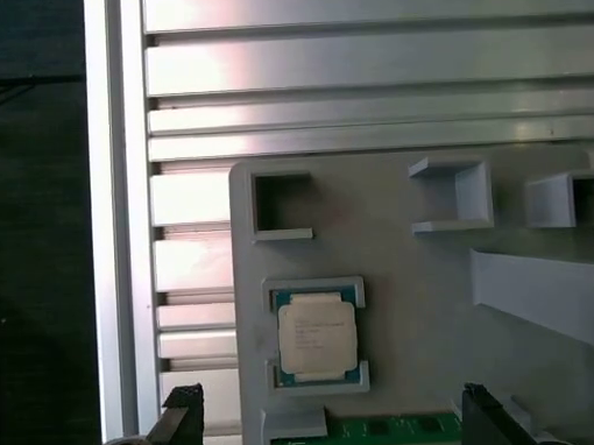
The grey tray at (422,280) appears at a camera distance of 273 millimeters.
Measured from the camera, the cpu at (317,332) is 258 millimeters away.
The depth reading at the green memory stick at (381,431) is 256 millimeters.
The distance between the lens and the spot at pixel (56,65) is 1154 millimeters.
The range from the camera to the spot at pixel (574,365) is 273 millimeters.
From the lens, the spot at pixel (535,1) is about 281 millimeters away.
